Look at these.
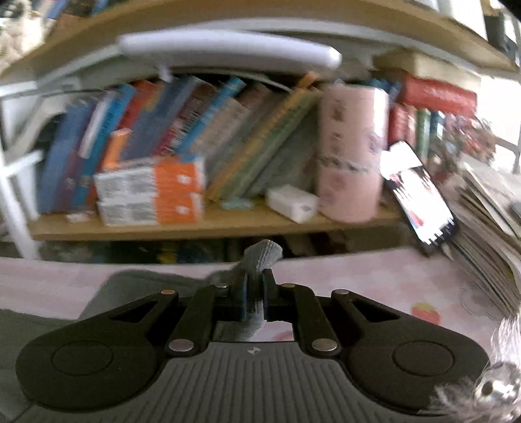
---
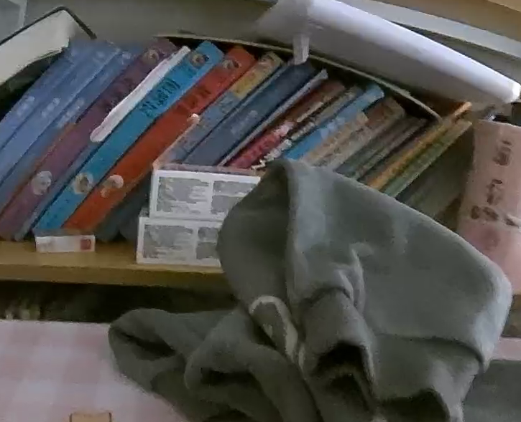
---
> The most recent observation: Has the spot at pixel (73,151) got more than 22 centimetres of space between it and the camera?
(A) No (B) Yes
B
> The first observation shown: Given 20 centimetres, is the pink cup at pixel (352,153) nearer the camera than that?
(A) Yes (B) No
B
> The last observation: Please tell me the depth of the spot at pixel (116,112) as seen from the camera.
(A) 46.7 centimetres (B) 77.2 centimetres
A
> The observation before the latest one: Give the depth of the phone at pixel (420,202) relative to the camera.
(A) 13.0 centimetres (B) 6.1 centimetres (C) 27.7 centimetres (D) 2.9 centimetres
C
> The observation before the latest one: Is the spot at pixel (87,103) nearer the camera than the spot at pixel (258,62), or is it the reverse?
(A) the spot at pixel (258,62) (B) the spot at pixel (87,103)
A
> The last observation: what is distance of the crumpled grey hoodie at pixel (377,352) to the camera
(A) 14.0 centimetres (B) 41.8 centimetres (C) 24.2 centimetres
C
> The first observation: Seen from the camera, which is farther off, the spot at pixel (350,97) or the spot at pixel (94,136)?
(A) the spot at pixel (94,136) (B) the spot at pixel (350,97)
A
